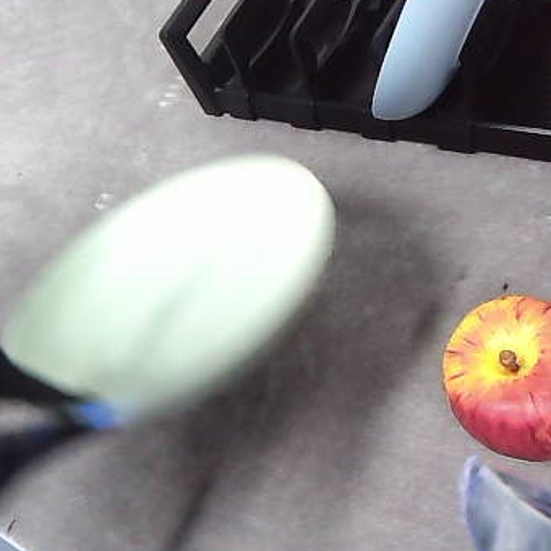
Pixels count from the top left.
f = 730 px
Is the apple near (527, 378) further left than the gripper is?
nope
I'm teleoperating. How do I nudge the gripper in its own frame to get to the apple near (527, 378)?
right 0.131 metres, then down 0.055 metres, then forward 0.166 metres
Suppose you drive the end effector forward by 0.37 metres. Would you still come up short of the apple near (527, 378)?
nope
